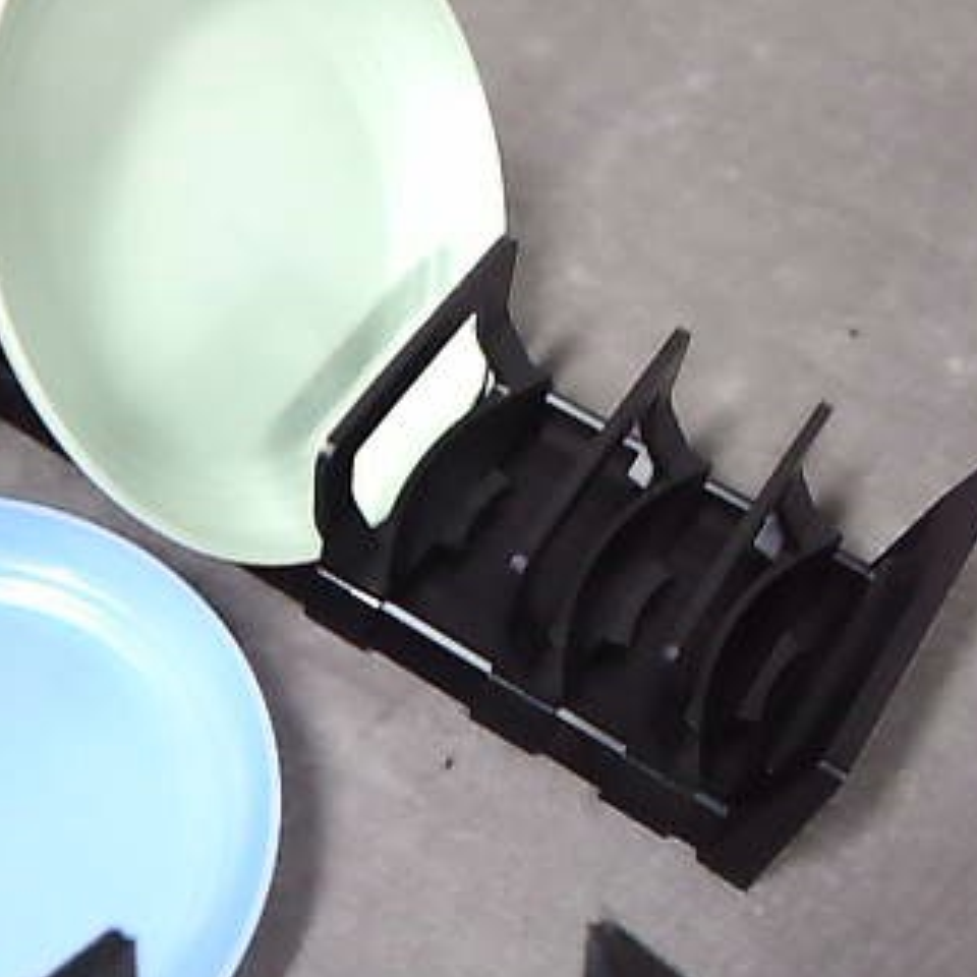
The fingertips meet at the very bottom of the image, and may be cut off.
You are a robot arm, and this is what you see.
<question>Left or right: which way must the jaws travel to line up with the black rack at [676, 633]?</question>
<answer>right</answer>
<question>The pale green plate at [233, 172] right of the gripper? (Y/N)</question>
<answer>N</answer>
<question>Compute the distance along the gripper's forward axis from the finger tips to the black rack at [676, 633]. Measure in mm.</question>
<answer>228 millimeters</answer>
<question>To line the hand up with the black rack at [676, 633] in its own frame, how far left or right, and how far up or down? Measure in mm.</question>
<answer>right 82 millimeters, down 54 millimeters</answer>
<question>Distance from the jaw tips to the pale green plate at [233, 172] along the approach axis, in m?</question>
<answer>0.342 meters</answer>
